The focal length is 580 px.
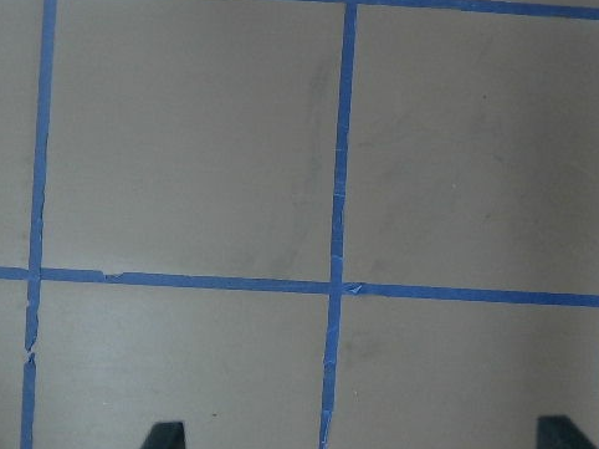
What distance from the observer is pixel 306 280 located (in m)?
0.47

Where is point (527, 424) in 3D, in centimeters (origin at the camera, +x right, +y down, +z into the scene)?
(19.2, 16.9, 48.0)

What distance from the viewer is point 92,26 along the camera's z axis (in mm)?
467

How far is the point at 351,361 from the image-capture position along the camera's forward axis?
1.566 feet

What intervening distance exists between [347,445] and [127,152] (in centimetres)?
30.2

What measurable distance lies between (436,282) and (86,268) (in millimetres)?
287

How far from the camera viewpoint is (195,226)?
0.47m

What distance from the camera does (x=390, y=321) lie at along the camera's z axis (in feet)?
1.56

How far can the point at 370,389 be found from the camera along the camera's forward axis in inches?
18.83

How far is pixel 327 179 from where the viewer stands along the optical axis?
473 mm

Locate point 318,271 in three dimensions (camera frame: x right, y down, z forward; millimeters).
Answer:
(16, 39, 475)

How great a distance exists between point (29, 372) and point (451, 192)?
376 millimetres

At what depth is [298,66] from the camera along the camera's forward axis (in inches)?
18.50

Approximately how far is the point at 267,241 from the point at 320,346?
9.7 centimetres

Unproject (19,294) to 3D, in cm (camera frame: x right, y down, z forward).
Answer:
(-22.7, 5.6, 47.2)

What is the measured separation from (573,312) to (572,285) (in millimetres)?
23

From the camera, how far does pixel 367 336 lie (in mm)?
477

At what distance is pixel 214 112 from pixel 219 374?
0.704 feet
